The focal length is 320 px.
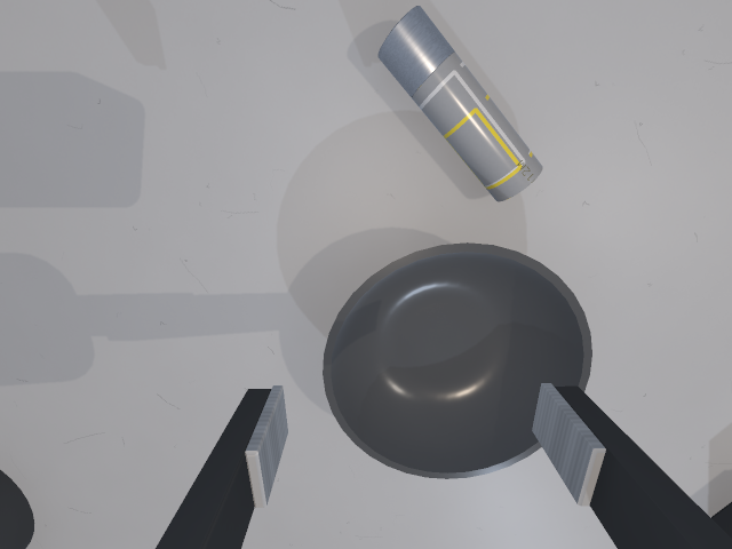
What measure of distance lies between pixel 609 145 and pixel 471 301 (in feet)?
0.253

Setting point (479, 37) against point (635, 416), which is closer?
point (479, 37)

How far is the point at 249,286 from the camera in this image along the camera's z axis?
13.7 cm

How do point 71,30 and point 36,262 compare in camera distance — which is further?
point 36,262

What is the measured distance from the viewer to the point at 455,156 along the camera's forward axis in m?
0.122

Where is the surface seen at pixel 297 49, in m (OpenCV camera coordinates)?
(-0.024, -0.079, 0.113)

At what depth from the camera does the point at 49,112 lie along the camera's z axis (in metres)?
0.119

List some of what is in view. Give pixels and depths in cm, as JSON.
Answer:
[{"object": "battery", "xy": [458, 105], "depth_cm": 10.1}, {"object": "bowl", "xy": [453, 358], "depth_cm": 14.2}]

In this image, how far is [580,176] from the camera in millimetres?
124

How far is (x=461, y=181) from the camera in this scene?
12.5 cm

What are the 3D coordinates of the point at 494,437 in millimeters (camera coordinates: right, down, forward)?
(54, 68, 135)

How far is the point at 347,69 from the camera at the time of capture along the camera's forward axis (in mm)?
114

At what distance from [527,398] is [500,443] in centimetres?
2.2

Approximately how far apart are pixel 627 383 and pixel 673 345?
25mm

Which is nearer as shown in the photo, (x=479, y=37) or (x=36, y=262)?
(x=479, y=37)

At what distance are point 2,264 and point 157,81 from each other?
10.3cm

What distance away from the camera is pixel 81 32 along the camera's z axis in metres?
0.112

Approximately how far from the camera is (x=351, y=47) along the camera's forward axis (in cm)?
11.2
